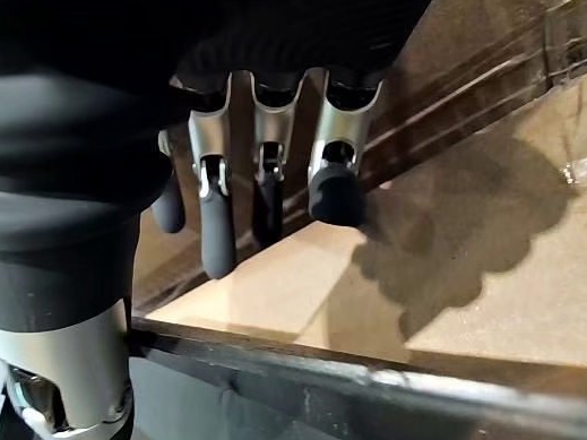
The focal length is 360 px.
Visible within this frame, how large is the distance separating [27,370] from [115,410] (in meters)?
0.023

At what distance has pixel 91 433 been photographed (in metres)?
0.074

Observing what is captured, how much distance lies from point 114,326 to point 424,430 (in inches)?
2.52

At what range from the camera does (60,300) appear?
2.28 inches

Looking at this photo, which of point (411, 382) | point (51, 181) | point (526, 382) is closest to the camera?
point (51, 181)

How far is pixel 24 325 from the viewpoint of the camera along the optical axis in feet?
0.188

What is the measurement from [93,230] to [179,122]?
23mm

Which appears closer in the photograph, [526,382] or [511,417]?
[511,417]

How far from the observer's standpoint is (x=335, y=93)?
0.366 ft

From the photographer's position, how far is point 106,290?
0.209 ft

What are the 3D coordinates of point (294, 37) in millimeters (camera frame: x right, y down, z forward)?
(0, -34, 70)

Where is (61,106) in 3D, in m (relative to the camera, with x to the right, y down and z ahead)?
(-0.029, -0.014, 0.043)

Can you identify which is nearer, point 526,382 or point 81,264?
point 81,264

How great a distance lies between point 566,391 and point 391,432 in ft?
0.133

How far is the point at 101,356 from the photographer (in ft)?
0.225

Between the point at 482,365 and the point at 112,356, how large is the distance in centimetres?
10.1

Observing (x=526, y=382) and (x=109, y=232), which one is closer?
(x=109, y=232)

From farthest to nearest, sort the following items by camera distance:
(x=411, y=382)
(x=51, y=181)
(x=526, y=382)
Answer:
(x=526, y=382) > (x=411, y=382) > (x=51, y=181)

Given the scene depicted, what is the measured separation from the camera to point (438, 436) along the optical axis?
67 mm

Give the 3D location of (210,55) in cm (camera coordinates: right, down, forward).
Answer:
(-1.6, -3.2, 7.1)

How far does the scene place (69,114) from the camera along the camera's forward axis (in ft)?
0.142

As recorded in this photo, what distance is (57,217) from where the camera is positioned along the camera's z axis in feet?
0.159
